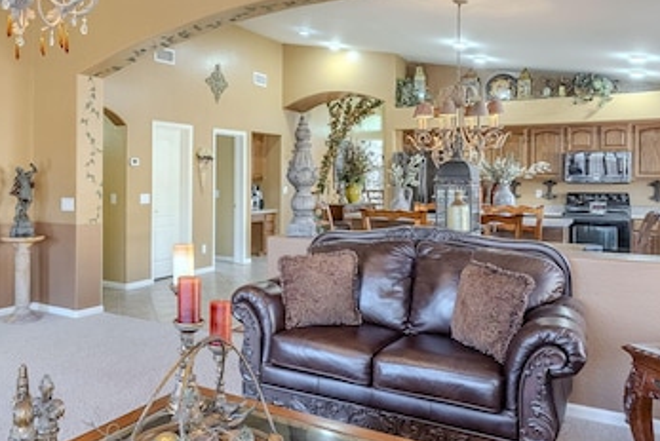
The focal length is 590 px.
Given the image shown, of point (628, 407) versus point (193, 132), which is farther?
point (193, 132)

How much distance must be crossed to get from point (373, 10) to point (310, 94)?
3174mm

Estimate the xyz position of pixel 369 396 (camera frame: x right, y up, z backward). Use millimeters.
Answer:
(168, -841, -2972)

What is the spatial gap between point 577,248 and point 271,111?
5.91m

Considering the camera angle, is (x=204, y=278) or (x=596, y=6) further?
(x=204, y=278)

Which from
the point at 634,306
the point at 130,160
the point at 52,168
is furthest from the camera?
the point at 130,160

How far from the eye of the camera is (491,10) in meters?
5.85

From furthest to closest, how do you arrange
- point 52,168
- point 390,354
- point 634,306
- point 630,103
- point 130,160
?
point 630,103 > point 130,160 > point 52,168 > point 634,306 > point 390,354

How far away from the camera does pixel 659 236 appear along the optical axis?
858 cm

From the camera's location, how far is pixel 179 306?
4.90 ft

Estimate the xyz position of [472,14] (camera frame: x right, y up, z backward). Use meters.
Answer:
(1.38, 2.07, -6.08)

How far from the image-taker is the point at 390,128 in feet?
31.6

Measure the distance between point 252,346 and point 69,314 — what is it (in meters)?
2.86

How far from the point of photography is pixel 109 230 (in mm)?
6818

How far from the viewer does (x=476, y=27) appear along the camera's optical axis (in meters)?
6.65

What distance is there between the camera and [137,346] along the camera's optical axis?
4511mm

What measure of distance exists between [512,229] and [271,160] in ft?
15.0

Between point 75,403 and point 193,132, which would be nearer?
point 75,403

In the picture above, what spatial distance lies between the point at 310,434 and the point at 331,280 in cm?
147

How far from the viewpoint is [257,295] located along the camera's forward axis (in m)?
3.31

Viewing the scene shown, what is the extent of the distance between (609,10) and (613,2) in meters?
0.26

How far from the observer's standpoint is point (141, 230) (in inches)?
275

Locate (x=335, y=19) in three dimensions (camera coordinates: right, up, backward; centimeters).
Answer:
(4, 238, -691)
